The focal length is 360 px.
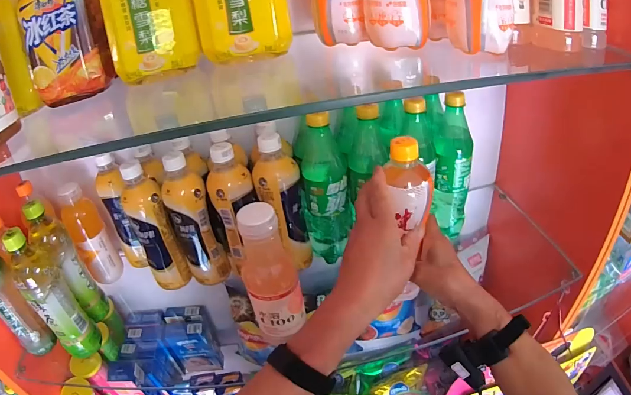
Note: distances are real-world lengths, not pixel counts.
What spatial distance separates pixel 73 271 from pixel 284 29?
1.398 feet

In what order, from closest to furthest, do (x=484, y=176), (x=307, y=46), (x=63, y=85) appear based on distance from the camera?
(x=63, y=85), (x=307, y=46), (x=484, y=176)

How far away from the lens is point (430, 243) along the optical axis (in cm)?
41.0

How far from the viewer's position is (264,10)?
316mm

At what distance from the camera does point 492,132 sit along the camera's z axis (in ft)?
2.077

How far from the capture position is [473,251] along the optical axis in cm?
73.2

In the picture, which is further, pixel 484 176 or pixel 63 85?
pixel 484 176

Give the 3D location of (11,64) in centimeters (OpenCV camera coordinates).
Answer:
(-34.5, -14.2, 28.3)

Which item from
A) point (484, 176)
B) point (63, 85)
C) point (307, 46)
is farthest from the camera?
point (484, 176)

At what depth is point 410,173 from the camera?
38.7 cm

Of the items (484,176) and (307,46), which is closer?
(307,46)

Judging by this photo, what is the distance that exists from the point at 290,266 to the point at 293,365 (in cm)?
13.0

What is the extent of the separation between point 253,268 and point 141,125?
0.198 meters

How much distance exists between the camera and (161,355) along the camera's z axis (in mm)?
655

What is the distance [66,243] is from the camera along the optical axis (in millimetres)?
410

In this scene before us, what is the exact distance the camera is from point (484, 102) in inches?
23.59

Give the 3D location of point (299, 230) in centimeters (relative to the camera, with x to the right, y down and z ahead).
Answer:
(-2.3, 4.7, 51.9)

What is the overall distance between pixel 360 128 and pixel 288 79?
0.136m

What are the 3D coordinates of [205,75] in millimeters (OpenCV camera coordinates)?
(-118, -130, 363)

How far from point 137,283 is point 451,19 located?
0.757 metres

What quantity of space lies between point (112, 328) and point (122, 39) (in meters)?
0.617

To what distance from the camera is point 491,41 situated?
0.901ft
